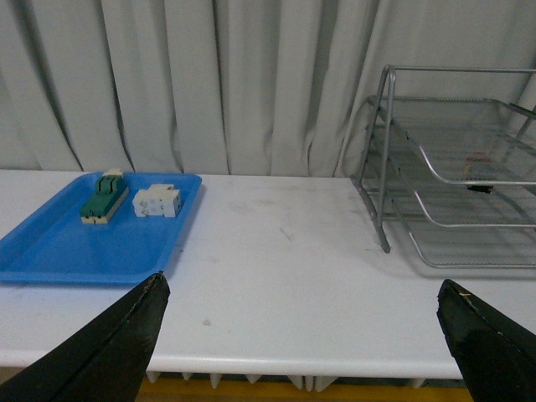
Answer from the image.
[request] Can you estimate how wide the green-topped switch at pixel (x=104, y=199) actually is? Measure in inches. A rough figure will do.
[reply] 2 inches
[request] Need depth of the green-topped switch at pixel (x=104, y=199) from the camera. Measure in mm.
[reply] 609 millimetres
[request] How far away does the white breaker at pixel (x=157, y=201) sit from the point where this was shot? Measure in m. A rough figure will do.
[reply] 0.60 metres
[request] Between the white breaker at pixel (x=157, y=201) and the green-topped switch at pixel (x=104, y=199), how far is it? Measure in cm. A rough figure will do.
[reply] 10 centimetres
